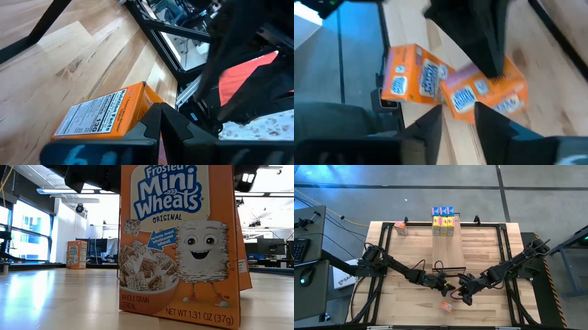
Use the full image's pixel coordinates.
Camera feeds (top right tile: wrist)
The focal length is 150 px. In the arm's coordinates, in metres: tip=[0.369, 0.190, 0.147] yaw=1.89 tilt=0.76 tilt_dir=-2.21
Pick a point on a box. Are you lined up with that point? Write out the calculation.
Box: pixel (487, 98)
Spot straight below the gripper: (467, 109)
Gap right in the image ≈ 0.017 m
Gap up in the image ≈ 0.008 m
Image right, in the arm's axes = (cos(yaw), sin(yaw)) = (cos(1.89), sin(1.89)) = (-0.314, 0.949)
Image up, in the arm's axes = (-sin(yaw), cos(yaw)) = (-0.949, -0.314)
Move = gap right × image right + gap up × image up = 0.017 × (-0.314, 0.949) + 0.008 × (-0.949, -0.314) = (-0.013, 0.014) m
Target = tip + move = (0.369, 0.190) + (-0.013, 0.014) = (0.356, 0.204) m
Distance to move = √((-0.013)² + 0.014²) = 0.019 m
Lined up (within 0.02 m)? 0.019 < 0.02, so yes
